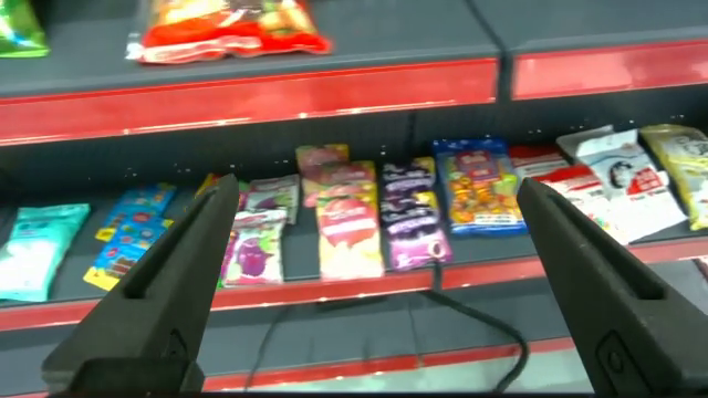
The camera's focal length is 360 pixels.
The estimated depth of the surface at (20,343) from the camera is 946mm.
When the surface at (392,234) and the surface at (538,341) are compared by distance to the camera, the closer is the surface at (392,234).
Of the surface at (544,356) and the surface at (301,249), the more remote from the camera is the surface at (544,356).
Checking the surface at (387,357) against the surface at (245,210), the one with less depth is the surface at (245,210).
